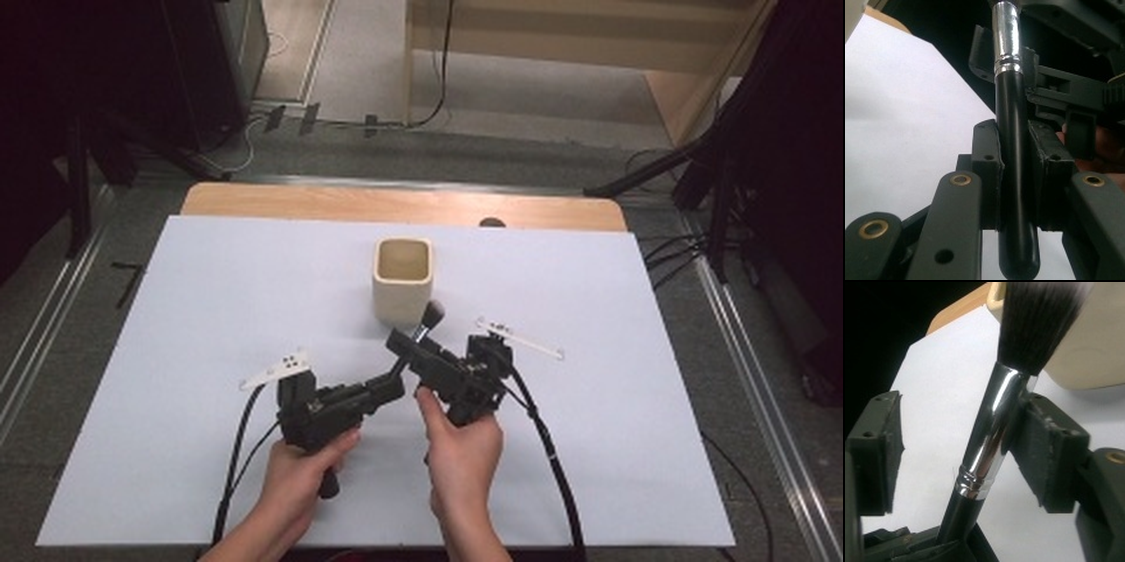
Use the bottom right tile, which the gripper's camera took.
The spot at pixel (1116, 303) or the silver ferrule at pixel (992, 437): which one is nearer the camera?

The silver ferrule at pixel (992, 437)

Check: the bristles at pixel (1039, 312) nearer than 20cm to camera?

Yep

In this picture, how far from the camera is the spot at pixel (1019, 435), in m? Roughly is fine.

0.10m

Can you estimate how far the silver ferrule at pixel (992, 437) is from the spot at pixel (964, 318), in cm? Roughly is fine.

41cm

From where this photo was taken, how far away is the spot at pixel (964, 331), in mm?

436mm

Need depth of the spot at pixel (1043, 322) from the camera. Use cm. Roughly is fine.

7cm

